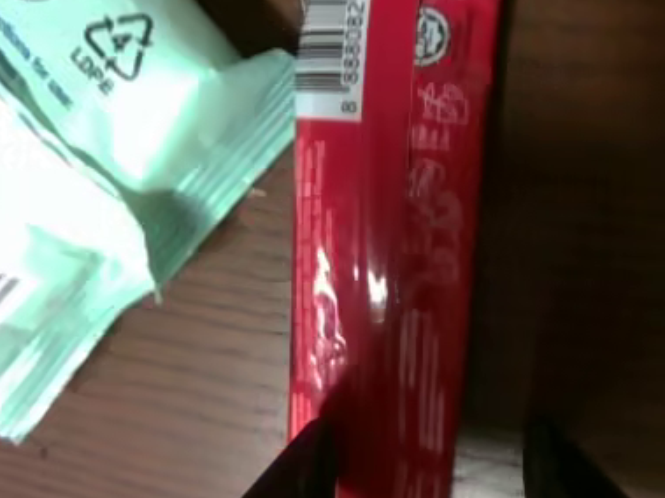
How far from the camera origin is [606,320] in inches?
3.45

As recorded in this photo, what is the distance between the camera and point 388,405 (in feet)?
0.292

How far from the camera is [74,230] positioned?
93 millimetres

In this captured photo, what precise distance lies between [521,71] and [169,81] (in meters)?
0.053

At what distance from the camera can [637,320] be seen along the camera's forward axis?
0.282 feet

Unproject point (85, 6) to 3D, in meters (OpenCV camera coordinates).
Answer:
(-0.034, -0.034, 0.086)

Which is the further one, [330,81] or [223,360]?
[223,360]

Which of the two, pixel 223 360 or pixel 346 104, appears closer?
pixel 346 104

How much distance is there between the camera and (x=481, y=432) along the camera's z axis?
0.097m

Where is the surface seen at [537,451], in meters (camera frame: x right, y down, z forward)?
(0.029, 0.029, 0.077)

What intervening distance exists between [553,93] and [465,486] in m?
0.070

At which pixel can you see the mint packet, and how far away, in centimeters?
(21, 174), 9.0 centimeters

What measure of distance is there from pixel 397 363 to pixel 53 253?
56 millimetres

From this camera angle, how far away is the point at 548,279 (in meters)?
0.090

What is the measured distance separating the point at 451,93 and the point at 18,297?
0.076 metres

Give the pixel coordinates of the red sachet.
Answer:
(390, 260)

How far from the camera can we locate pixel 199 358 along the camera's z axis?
11.3 cm

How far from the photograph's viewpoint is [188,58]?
0.086m

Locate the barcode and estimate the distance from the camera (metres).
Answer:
(332,23), 0.083 metres
